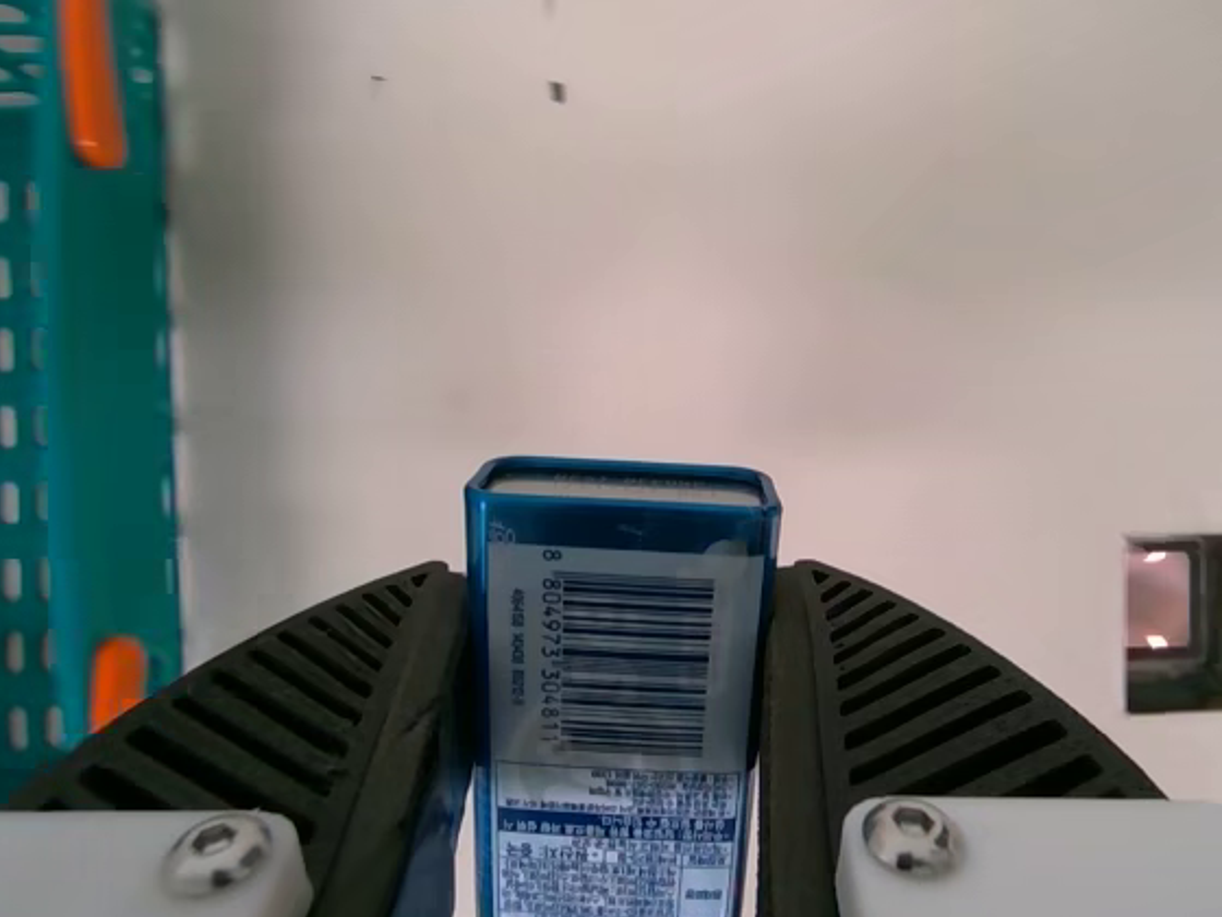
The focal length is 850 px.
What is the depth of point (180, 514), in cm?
27.7
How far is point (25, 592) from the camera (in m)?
0.275
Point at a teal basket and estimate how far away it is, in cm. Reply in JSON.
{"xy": [77, 503], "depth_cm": 21.3}
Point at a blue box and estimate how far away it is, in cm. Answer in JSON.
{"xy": [620, 577], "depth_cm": 11.0}
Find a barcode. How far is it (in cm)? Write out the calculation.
Location: (636, 634)
Endpoints: (562, 661), (708, 668)
Span in pixels = √((708 − 562)² + (668 − 661)²) = 146 px
True span ≈ 1.9 cm
Depth = focal length × true span ÷ span in pixels = 850 × 1.9 ÷ 146 = 11.1 cm
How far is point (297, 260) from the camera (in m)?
0.278
